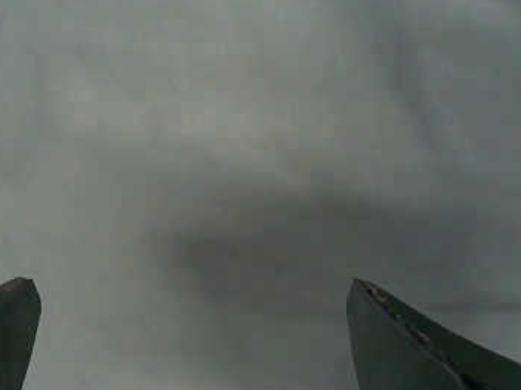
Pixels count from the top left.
the cloth seen at [184, 95] sideways correction (centimeters): 0.5 left
the cloth seen at [184, 95] forward offset from fingertips along the gripper's axis (centimeters): 7.2
